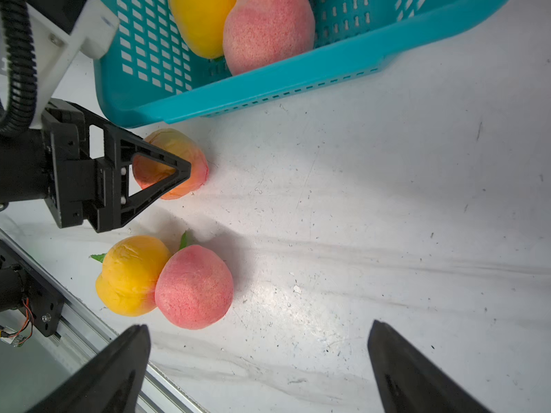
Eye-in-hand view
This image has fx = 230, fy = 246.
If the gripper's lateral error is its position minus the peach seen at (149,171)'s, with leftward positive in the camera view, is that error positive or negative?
negative
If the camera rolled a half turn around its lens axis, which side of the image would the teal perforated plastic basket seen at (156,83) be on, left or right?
right
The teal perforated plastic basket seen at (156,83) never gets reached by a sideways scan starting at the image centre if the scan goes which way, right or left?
right
